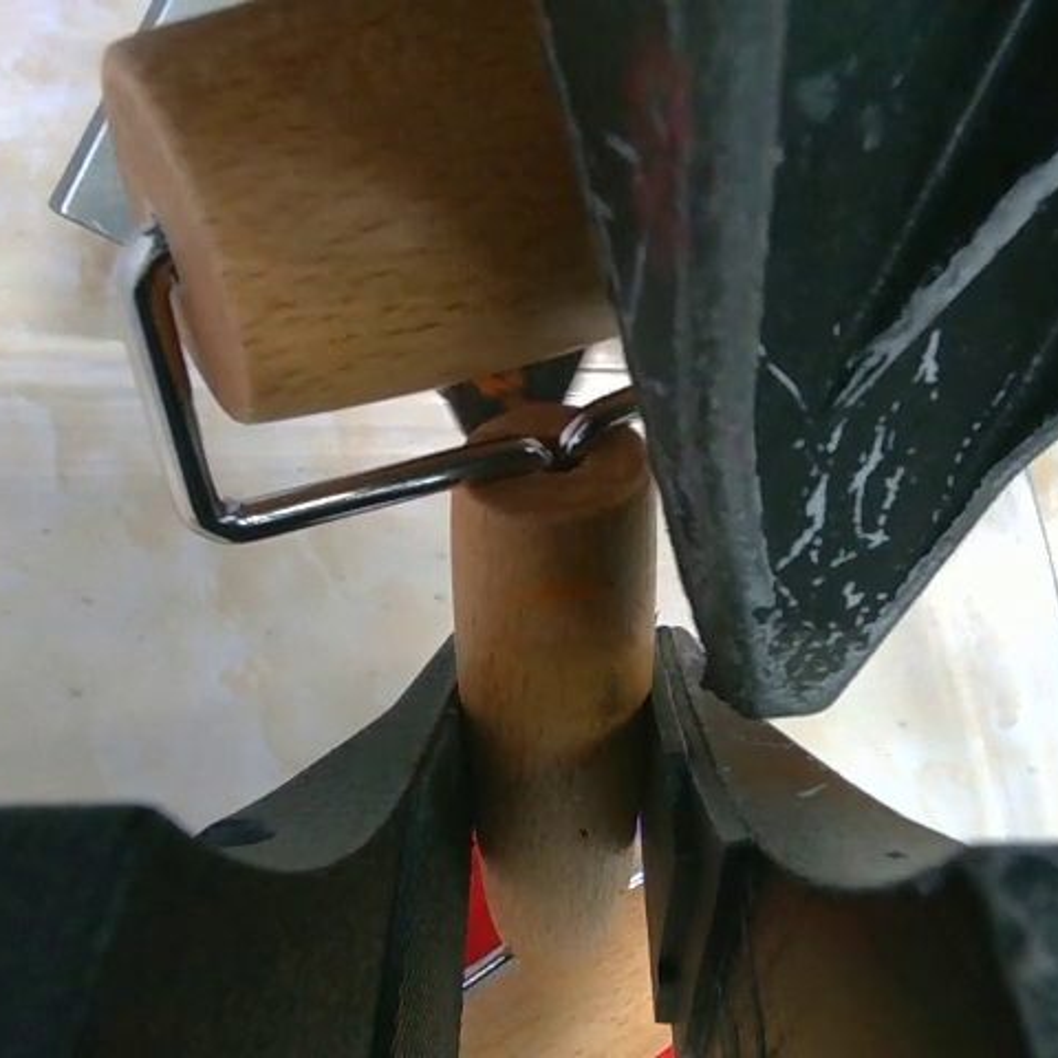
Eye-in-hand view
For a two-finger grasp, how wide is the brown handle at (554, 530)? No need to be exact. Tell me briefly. Close to 2 centimeters.
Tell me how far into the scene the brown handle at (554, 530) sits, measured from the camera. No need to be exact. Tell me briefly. It's roughly 10 centimeters from the lens.
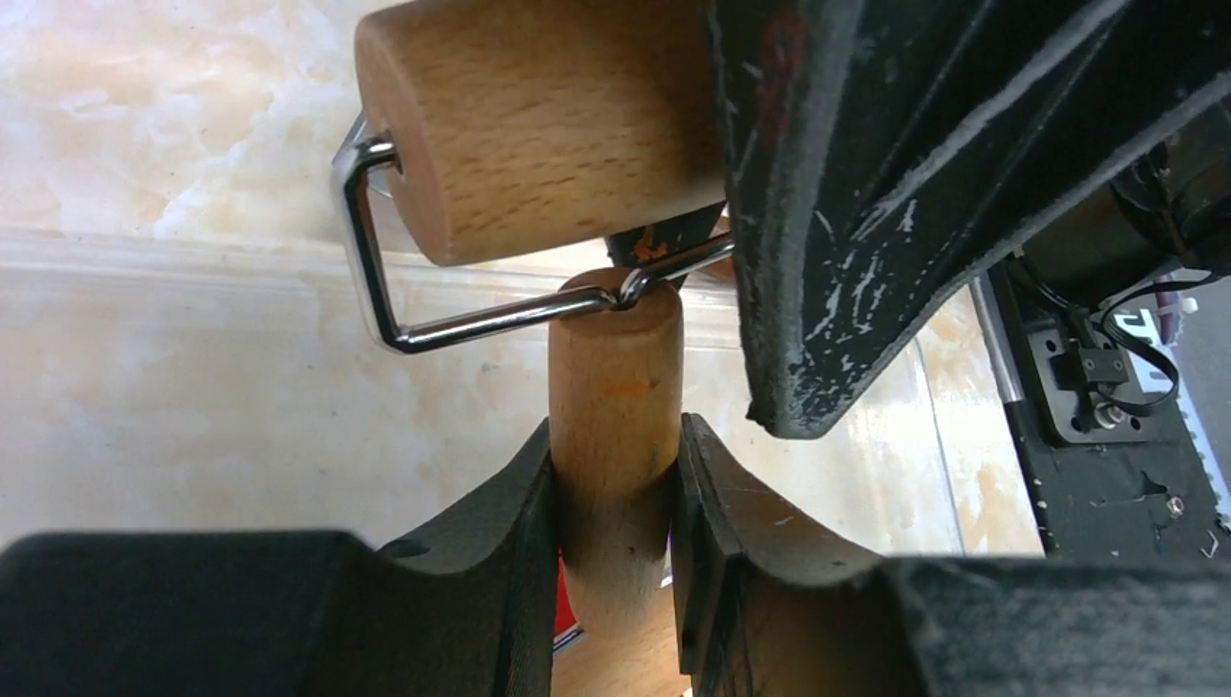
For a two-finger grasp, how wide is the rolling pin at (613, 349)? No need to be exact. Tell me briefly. Close to 2 centimeters.
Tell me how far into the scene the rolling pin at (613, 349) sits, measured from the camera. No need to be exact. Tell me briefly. It's roughly 10 centimeters from the lens.
